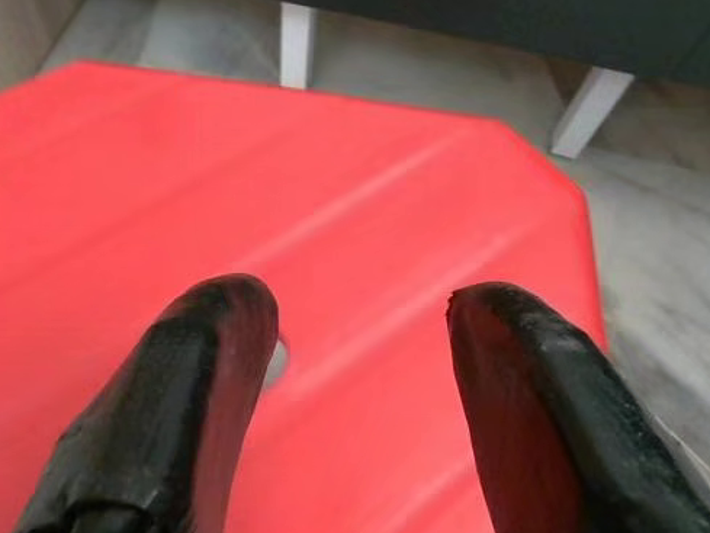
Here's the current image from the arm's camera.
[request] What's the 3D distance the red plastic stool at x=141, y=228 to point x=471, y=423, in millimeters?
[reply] About 161 millimeters.
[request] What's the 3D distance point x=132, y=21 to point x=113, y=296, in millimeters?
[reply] About 846 millimeters.
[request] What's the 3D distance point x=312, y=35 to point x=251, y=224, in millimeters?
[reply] About 624 millimeters.
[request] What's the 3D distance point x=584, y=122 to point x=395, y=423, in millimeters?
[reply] About 724 millimeters.
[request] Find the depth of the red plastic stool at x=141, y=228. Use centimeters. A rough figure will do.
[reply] Maybe 22 centimeters.
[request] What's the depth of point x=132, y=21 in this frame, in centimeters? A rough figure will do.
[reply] Looks like 90 centimeters.
